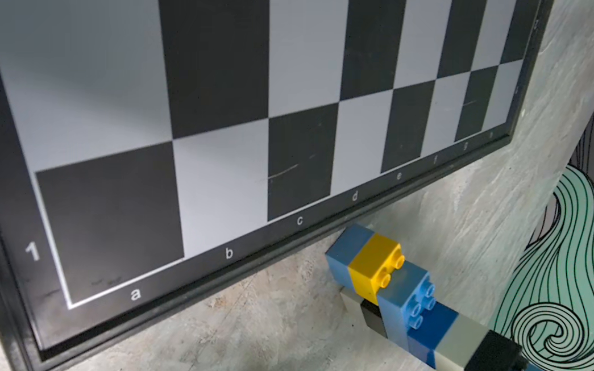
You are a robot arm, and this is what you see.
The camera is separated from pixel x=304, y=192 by 17 centimeters.
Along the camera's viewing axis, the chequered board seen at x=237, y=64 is 13 centimeters out.
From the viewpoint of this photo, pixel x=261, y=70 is 14 centimeters away.
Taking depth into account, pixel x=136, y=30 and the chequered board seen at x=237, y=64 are 3 centimeters apart.
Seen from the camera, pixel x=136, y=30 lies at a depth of 10 centimeters.
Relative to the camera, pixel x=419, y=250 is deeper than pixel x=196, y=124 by 27 centimeters.
